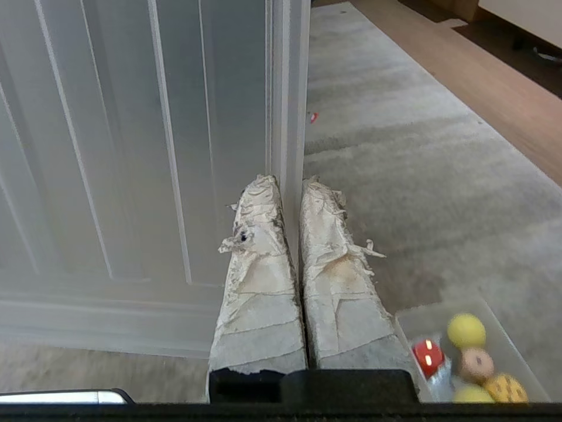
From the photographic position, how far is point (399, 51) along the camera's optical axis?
1.640 m

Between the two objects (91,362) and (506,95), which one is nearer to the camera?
(91,362)

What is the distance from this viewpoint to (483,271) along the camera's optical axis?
0.865m

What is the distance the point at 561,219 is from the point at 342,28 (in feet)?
4.324

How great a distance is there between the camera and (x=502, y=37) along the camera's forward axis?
1665mm

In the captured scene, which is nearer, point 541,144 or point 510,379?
point 510,379

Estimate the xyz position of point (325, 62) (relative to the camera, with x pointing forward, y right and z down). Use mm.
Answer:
(1612, 183, -624)

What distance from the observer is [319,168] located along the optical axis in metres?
1.132

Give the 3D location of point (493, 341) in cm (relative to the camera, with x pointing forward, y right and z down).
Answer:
(69.7, 37.7, 23.3)

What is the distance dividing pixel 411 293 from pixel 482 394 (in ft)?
0.770

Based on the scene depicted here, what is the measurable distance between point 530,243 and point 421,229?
0.783ft

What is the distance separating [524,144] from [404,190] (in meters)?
0.434

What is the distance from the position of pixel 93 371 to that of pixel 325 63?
1.397 meters

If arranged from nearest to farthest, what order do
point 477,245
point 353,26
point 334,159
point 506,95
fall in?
point 477,245
point 334,159
point 506,95
point 353,26

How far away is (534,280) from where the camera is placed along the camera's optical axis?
0.848 meters

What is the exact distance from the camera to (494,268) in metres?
0.872

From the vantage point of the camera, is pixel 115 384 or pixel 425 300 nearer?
pixel 115 384

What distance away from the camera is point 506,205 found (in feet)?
3.285

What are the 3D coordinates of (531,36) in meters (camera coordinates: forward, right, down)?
(1.597, 1.011, -0.708)

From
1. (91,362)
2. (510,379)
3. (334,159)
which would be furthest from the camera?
(334,159)

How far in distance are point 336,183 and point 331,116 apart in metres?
0.345

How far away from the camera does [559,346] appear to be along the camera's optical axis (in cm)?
74.8

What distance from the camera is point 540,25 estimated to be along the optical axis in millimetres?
1415
